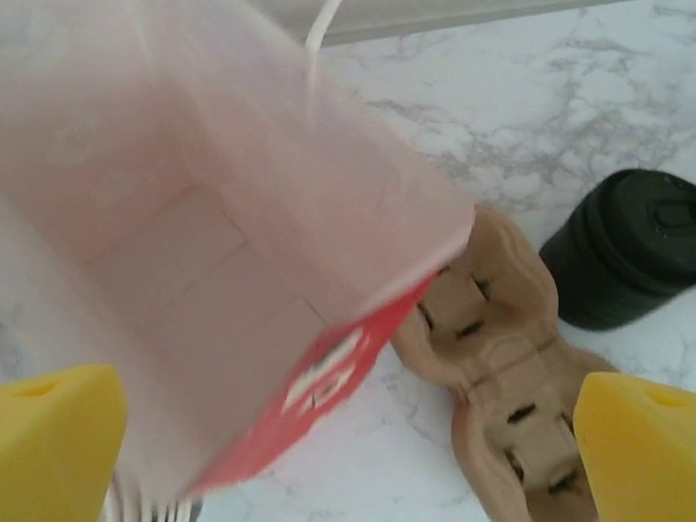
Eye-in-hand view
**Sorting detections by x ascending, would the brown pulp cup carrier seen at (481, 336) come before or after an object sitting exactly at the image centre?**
after

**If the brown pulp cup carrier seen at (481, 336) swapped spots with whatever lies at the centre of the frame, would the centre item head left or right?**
right

